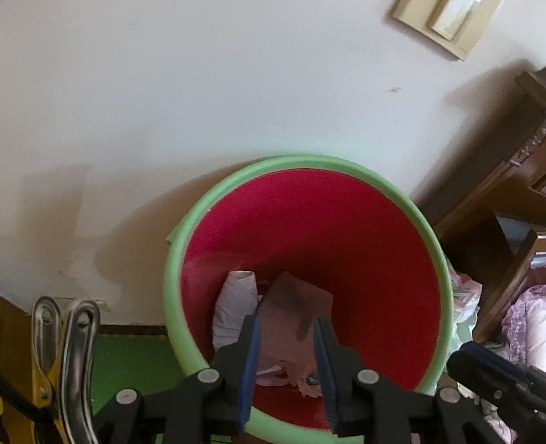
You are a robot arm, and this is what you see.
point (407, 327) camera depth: 23.3 cm
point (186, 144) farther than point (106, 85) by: 6.5 cm
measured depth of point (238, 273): 34.5 cm
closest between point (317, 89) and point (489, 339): Point (317, 89)
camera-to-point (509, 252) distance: 32.6 cm
